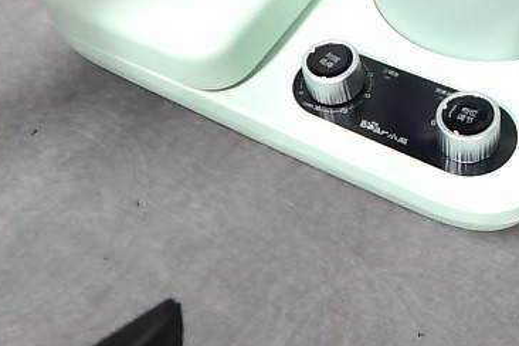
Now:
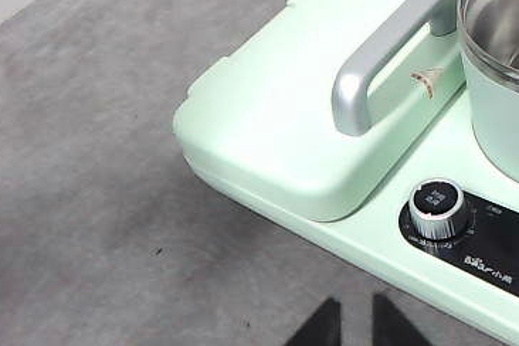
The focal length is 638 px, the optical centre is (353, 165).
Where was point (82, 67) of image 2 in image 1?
out of view
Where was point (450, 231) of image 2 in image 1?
[345, 96]
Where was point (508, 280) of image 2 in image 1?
[403, 141]
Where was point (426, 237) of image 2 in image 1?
[321, 102]
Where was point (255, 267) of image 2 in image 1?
[144, 144]
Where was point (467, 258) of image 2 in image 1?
[362, 122]
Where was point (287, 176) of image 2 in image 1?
[168, 40]
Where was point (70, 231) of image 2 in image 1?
out of view
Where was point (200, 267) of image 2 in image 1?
[82, 147]
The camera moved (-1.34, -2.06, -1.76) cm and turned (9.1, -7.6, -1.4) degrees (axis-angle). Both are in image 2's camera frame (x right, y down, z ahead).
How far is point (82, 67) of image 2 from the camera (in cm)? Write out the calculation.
Same point in image 1: out of view, so can't triangulate
Estimated depth ≈ 71.5 cm
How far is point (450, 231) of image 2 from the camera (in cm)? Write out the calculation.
Same point in image 1: (345, 96)
Lens distortion: small
With the camera's turn undone = (345, 96) rotated by (-9.1, 7.6, 1.4) degrees = (430, 198)
Shift in y = 198 − 231 = -33 px
Pixels from centre = 198 − 165 = 33 px
Depth = (focal length × move down − pixels from centre × move ahead) / shift = (638 × (-2.06) − 33 × (-1.76)) / (-33) = (-1314.28 − (-58.08)) / (-33) = -1256.2 / (-33) = 38.1 cm
